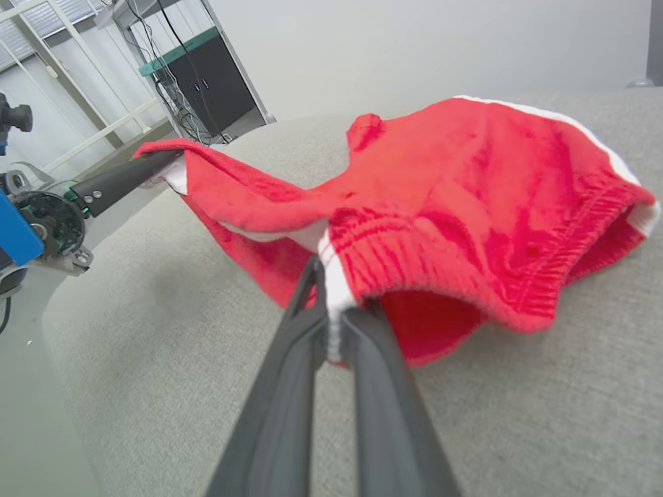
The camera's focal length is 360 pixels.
distance from camera to point (43, 201): 22 centimeters
viewer distance to point (614, 261): 17 centimeters
sensor-to-point (541, 336) distance: 16 centimeters
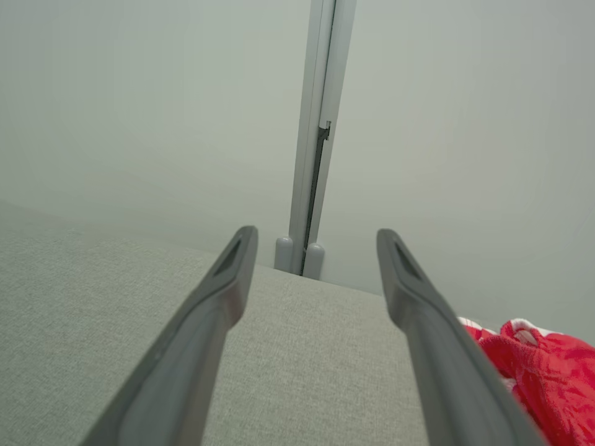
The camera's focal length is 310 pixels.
distance from camera to point (507, 217): 52 centimeters
viewer distance to point (302, 293): 37 centimeters
sensor-to-point (317, 315) distance: 33 centimeters
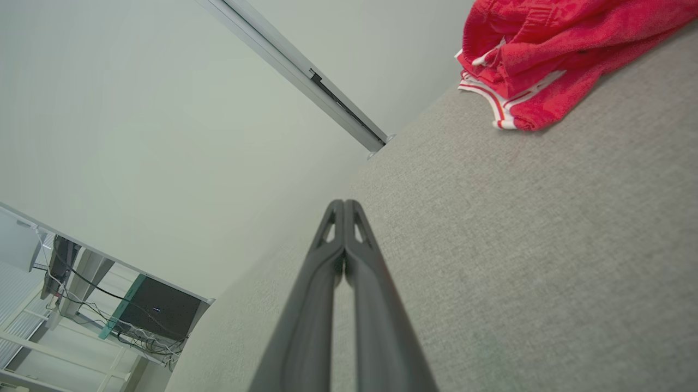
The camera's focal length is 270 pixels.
distance from camera to point (161, 106): 67 centimeters
viewer distance to point (588, 201): 15 centimeters
sensor-to-point (232, 358) distance: 36 centimeters
